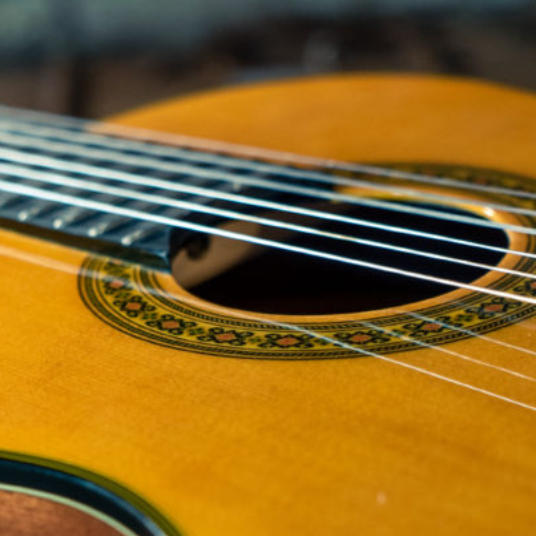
[request] How far away does the inside of soundhole located at (349, 279) sit from the point where this was shot? Report lengths in meters. Answer in JSON.
[reply] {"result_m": 0.371}
[request] How far away does the spot at pixel (7, 201) sit from the point where this was shot? Report lengths in meters. Answer in JSON.
[reply] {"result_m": 0.357}
[request] How far away does the spot at pixel (401, 226) sit from the point where this was shot? Report lengths in meters. Answer in JSON.
[reply] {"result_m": 0.370}
[request] How far away does the spot at pixel (127, 261) sit from the point where this was shot? Report lengths in meters. Answer in JSON.
[reply] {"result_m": 0.333}
[request] How far away does the spot at pixel (534, 178) sit from the point where this was shot? Report lengths in meters. Answer in JSON.
[reply] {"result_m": 0.371}
[request] If I drew a straight line from the spot at pixel (7, 201) to the inside of soundhole located at (349, 279), how long would it be? Report lengths in meters. Answer in JSON.
[reply] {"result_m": 0.089}
[request] What is the distance between the spot at pixel (401, 226) and the spot at pixel (534, 178), measured point to point? Report lengths in meters. Answer in JSON.
[reply] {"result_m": 0.036}
